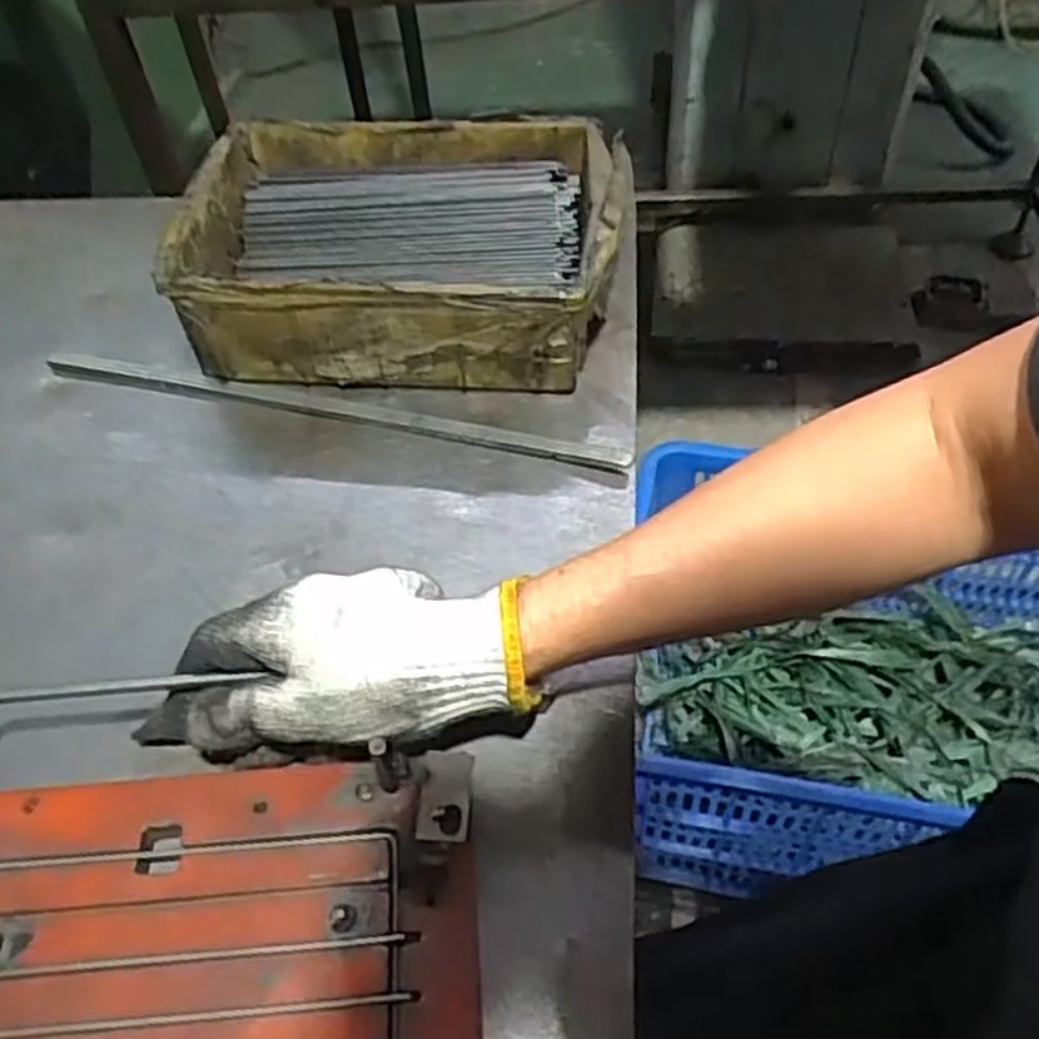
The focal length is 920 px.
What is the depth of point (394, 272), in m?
0.526
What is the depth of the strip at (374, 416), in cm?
53.1
